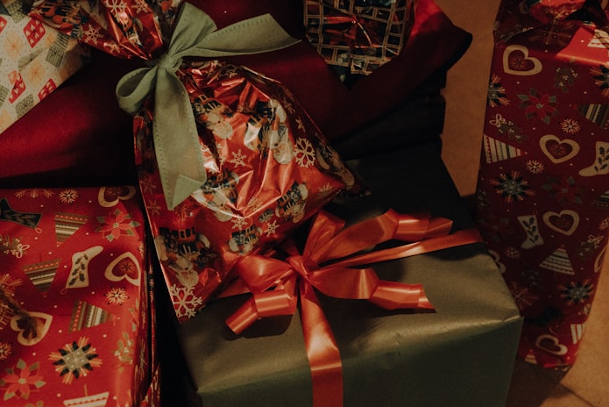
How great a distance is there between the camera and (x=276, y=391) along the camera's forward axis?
3.04 ft

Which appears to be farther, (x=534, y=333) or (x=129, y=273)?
(x=534, y=333)

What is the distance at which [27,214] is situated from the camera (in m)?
0.98

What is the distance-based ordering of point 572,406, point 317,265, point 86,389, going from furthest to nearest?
point 572,406, point 317,265, point 86,389

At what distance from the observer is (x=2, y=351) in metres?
0.85

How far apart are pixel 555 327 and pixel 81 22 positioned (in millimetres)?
753

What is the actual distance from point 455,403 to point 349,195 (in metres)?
0.29

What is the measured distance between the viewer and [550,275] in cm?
111

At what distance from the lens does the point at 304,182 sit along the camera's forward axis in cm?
101

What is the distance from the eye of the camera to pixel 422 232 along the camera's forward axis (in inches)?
40.6

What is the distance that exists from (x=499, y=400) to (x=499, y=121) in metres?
0.35

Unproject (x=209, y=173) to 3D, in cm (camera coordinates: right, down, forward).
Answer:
(-11, -3, 95)

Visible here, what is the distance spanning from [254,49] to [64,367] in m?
0.43

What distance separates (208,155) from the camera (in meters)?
0.95

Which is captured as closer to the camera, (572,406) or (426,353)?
(426,353)

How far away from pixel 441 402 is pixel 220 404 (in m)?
0.28

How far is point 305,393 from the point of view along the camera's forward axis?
94cm

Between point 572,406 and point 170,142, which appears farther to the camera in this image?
point 572,406

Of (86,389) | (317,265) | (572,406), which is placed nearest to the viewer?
(86,389)

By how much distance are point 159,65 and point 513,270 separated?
548 millimetres

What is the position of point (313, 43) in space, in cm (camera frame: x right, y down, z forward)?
(1, -21, 108)

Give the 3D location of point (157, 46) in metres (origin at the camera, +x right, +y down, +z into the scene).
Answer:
(-0.17, -0.18, 0.95)

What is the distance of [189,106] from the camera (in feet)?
3.05
